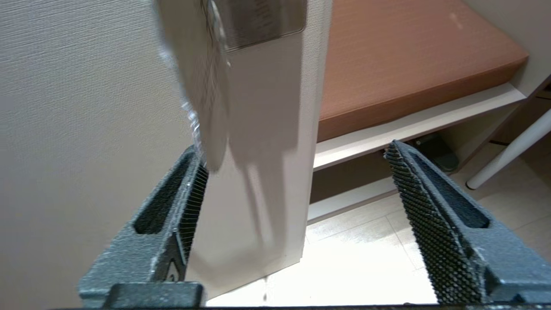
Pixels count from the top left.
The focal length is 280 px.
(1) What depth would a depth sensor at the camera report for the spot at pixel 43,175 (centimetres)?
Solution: 24.3 cm
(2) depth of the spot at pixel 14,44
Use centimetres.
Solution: 16.1 cm
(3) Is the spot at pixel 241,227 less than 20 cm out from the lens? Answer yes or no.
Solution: no
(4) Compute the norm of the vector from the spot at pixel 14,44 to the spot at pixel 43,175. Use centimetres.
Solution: 12.7 cm
